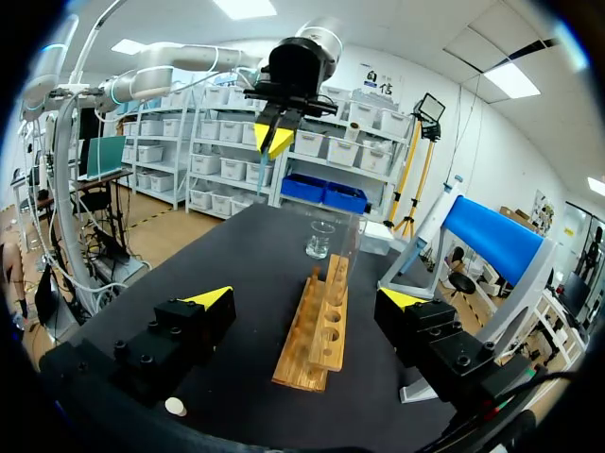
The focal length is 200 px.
Input: Need depth of the surface at x=359, y=275 from the camera. Answer in metres. A rough figure will do. Number only.
Output: 0.5
Input: Is the surface at x=226, y=185 nearer the camera than the surface at x=234, y=385, or is it the reverse?
Output: surface at x=234, y=385
Input: Between the surface at x=226, y=185 and the surface at x=195, y=227, what's the distance in metres? A rough figure will do. Number only.
Output: 0.7
Input: Estimate depth: the surface at x=460, y=218. Answer in metres. A rough figure will do. Number only.
Output: 0.3
Input: Tell me which of the surface at x=469, y=291 and the surface at x=195, y=227 sits nearer to the lens.
Output: surface at x=469, y=291
Input: how far away is the surface at x=177, y=134 from the camera in this shot
Answer in metres. A rough figure will do. Number only.
Output: 2.0
Input: Between the surface at x=359, y=275 and the surface at x=460, y=218, what's the distance in metres? A rough figure will do. Number only.
Output: 0.3
